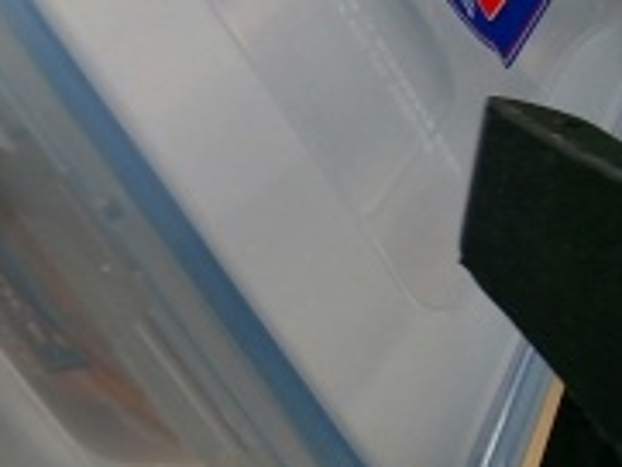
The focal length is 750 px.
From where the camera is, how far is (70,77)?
0.252 ft

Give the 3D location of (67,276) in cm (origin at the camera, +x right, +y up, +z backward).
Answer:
(-3.0, -0.6, -9.0)

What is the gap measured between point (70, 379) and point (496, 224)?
0.071 m

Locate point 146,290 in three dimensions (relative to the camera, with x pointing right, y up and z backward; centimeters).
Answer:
(-1.9, -0.7, -8.7)

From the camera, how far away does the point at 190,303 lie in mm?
87

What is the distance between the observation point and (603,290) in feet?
0.296

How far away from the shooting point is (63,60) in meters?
0.077

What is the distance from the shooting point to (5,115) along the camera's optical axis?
0.078 m

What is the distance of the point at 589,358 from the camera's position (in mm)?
93

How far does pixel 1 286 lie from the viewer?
0.335 ft

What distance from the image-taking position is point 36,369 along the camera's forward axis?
126 mm

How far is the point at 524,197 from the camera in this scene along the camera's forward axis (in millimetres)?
100

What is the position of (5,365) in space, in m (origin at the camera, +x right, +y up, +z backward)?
(-0.055, -0.024, -0.129)
